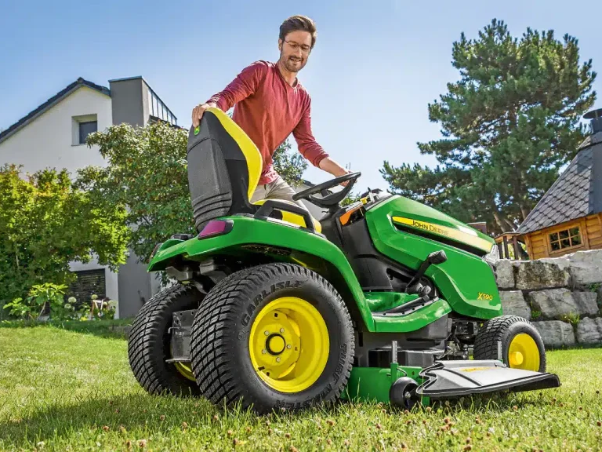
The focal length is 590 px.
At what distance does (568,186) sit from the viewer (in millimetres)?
15907

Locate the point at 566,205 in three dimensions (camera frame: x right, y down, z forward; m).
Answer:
(7.07, -0.55, 15.48)

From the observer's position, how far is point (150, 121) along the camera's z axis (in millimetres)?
18466

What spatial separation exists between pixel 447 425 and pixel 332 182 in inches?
52.3

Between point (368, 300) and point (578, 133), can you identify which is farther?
point (578, 133)

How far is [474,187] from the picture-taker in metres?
21.2

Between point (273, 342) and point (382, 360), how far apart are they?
68 cm

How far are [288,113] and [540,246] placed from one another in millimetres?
15020

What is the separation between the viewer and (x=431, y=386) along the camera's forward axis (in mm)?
2705

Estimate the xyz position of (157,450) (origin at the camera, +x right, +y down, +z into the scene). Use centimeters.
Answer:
(-46, 72, 193)

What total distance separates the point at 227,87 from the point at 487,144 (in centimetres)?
2228

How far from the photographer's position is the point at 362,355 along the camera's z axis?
2902 millimetres

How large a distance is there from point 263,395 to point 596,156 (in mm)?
15718

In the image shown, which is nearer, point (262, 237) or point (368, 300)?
point (262, 237)

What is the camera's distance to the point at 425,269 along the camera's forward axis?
3.40m

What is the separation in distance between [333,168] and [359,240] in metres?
0.61

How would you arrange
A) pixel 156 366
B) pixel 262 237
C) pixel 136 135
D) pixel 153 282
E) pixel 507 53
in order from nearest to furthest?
pixel 262 237 < pixel 156 366 < pixel 136 135 < pixel 153 282 < pixel 507 53

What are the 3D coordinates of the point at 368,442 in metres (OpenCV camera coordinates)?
(0.23, 0.73, 1.99)

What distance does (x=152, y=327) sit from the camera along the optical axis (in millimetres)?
3015

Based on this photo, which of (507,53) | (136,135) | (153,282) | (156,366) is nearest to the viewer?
(156,366)

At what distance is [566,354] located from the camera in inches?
293

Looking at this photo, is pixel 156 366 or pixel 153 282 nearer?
pixel 156 366

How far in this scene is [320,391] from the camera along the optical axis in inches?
99.4
